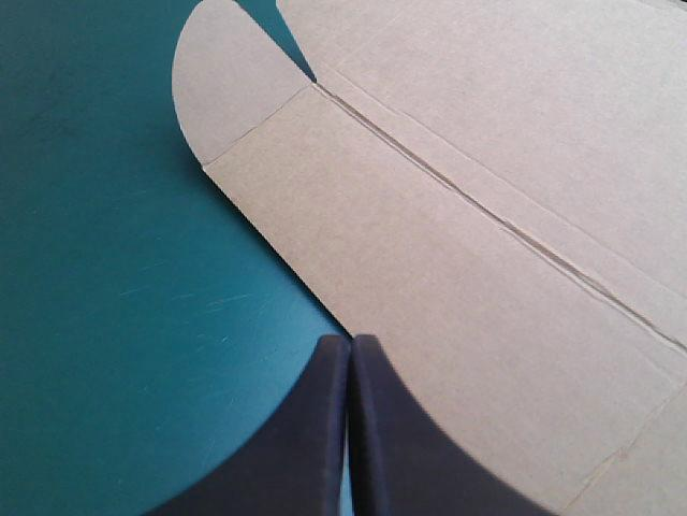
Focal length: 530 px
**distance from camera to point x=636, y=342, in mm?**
264 mm

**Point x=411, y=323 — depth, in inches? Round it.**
11 in

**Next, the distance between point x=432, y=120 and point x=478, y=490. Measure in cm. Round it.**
30 cm

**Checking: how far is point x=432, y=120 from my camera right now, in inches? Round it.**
14 in

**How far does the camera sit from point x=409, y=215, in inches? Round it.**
12 in

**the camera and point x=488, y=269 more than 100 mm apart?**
Yes

